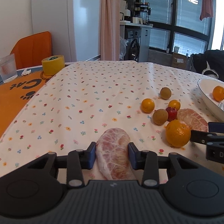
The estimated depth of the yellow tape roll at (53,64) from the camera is 358 mm.
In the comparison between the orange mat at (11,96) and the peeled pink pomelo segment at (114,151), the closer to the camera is the peeled pink pomelo segment.
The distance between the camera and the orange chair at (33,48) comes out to 780 mm.
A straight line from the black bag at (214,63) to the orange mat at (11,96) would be 1385 mm long.
